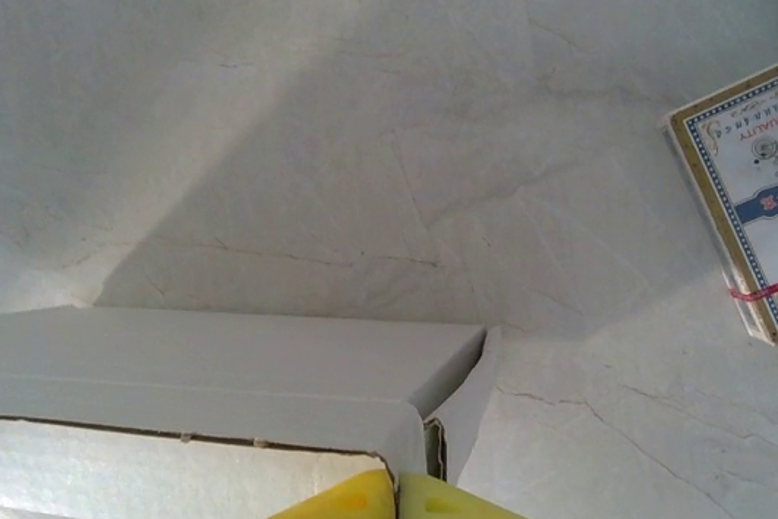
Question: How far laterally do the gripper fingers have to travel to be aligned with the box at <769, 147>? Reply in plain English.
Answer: 12.6 centimetres right, more or less.

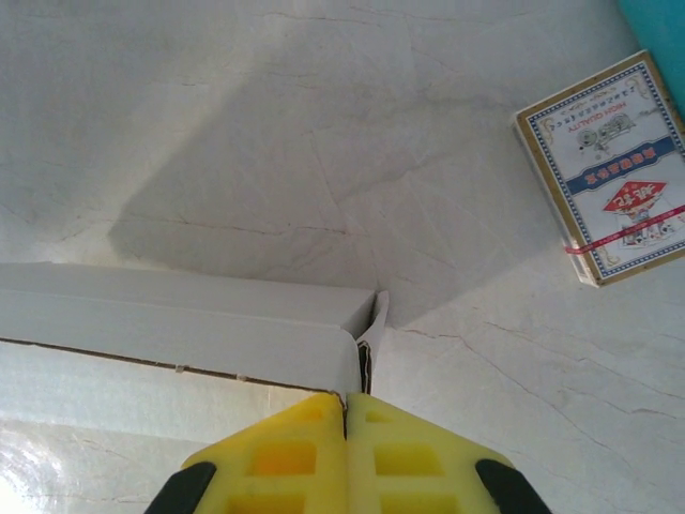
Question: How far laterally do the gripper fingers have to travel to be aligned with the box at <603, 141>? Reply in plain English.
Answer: 11.5 centimetres right, more or less.

